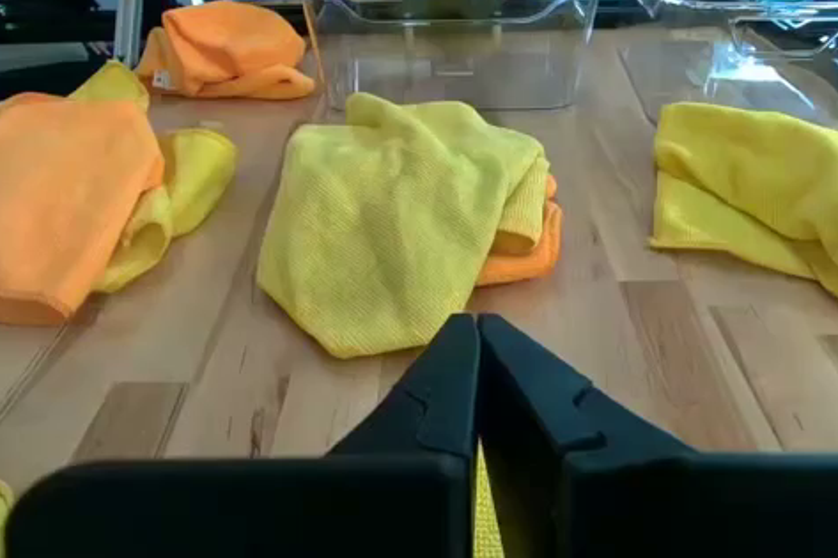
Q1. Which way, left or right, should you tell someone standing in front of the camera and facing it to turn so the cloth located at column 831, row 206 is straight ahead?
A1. left

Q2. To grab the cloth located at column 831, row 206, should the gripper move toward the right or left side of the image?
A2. right

